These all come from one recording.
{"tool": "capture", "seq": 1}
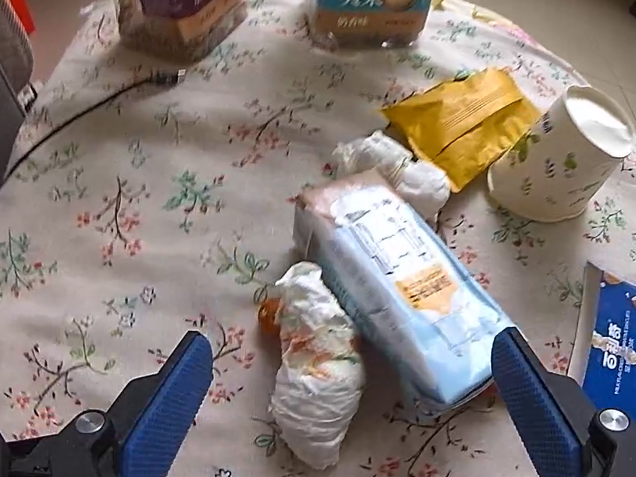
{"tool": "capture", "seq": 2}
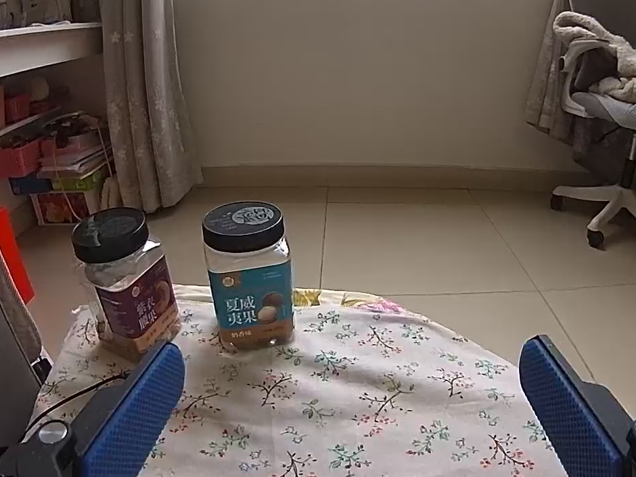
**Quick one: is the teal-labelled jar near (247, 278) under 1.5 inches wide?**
no

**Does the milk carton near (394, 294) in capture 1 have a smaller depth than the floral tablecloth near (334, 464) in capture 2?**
yes

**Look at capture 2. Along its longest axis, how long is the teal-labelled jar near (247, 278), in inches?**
6.9 inches

